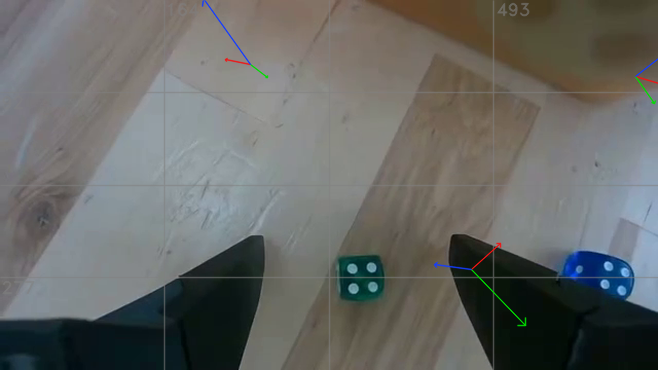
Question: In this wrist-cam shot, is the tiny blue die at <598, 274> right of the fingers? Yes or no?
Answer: Yes.

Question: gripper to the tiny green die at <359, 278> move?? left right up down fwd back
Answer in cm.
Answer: Left by 0.1 cm, down by 0.5 cm, back by 1.0 cm.

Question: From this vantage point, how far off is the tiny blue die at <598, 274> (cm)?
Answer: 10.7 cm.

